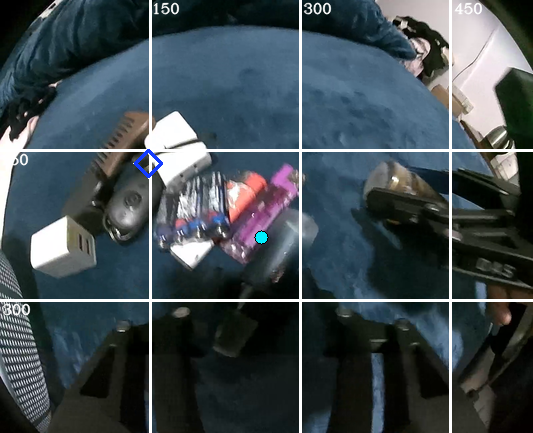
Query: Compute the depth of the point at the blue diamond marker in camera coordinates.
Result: I'd estimate 135 mm.
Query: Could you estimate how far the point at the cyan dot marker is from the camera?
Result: 118 mm.
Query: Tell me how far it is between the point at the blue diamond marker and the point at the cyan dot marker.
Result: About 105 mm.
